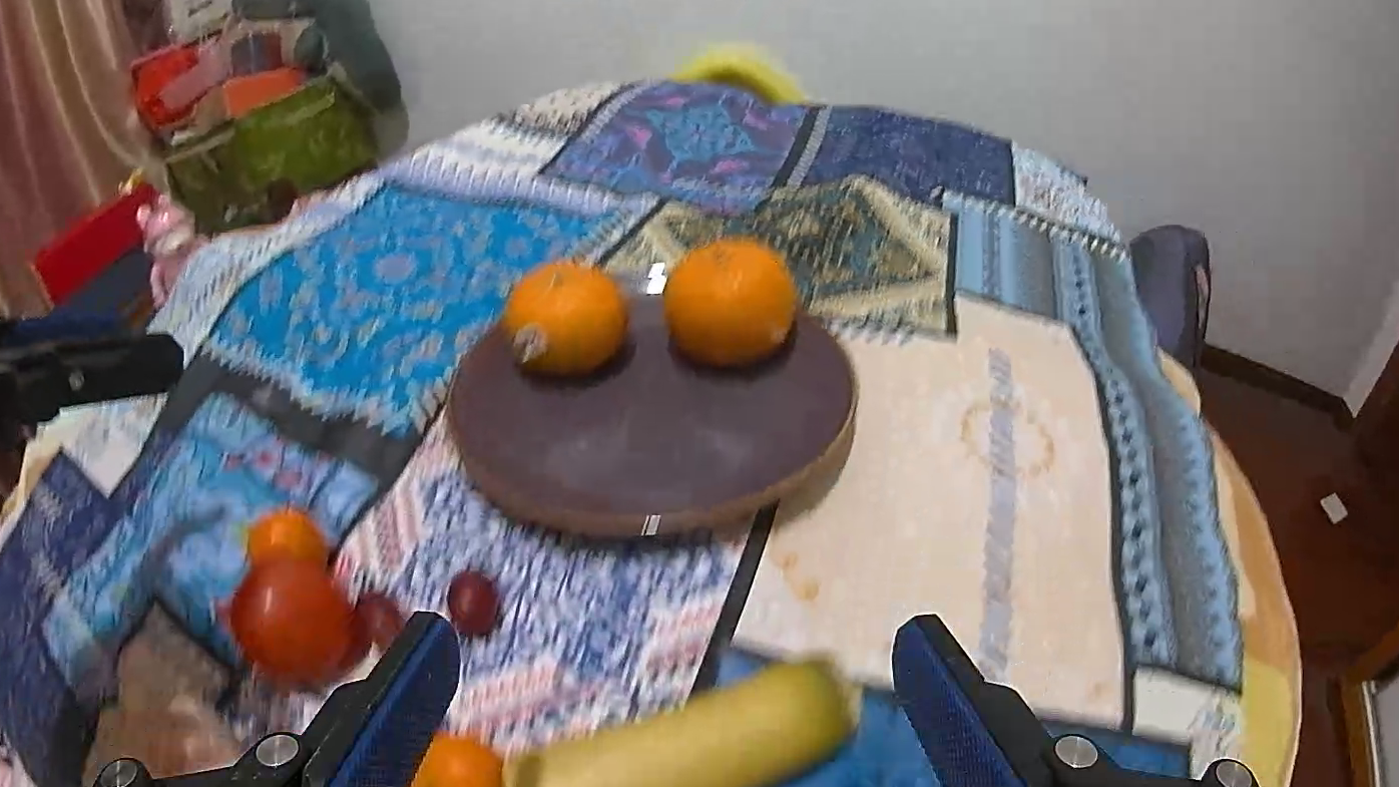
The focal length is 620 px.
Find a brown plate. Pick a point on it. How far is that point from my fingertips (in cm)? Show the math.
Where the fingertips would meet: at (676, 635), depth ≈ 12.9 cm
Brown plate: at (653, 444), depth ≈ 27.9 cm
Ahead = object depth - fingertip depth = 27.9 - 12.9 = 15.0 cm
Right of the fingertips ≈ -0.9 cm
Down from the fingertips ≈ -4.6 cm
Straight-line distance = √(ahead² + right² + down²) = √(15.0² + (-0.9)² + (-4.6)²) = 15.7 cm
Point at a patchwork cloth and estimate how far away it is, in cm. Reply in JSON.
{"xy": [1032, 484], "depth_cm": 26.1}
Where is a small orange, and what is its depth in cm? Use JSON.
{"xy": [565, 317], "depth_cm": 28.4}
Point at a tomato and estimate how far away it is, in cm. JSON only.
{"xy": [292, 621], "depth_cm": 18.2}
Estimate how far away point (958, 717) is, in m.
0.081
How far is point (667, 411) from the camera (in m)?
0.296
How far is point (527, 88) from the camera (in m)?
1.283
